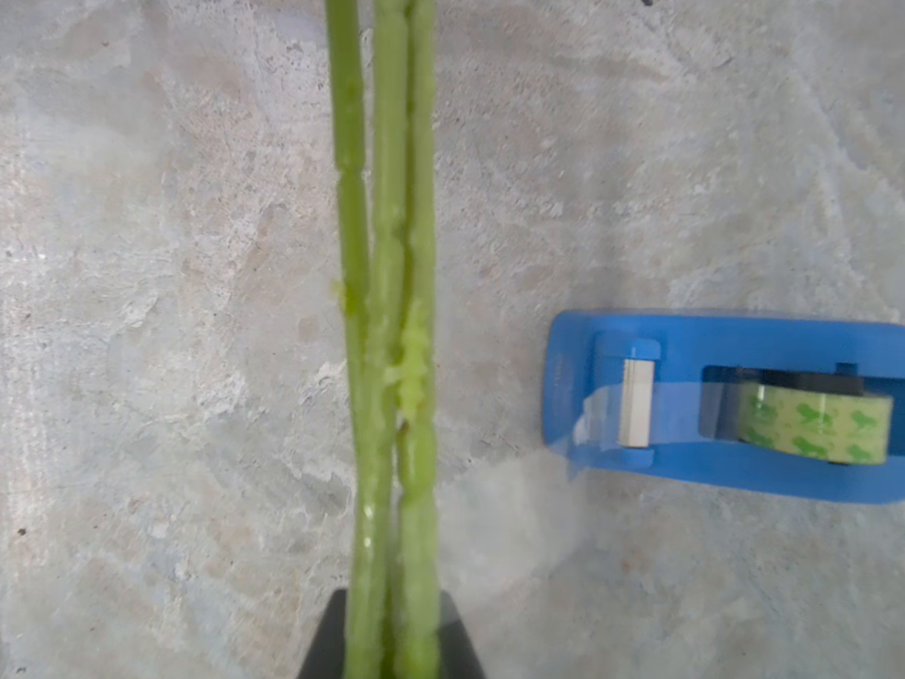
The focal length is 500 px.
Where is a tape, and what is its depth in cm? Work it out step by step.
Pixel: (808, 423)
Opposite edges: (810, 457), (817, 393)
Apparent span = √((817 − 810)² + (457 − 393)²) = 64 px
Actual span ≈ 1.8 cm
Depth = focal length × actual span / apparent span = 500 × 1.8 / 64 = 14.1 cm
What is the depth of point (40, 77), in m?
0.17
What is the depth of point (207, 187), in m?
0.18
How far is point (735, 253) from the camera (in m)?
0.20
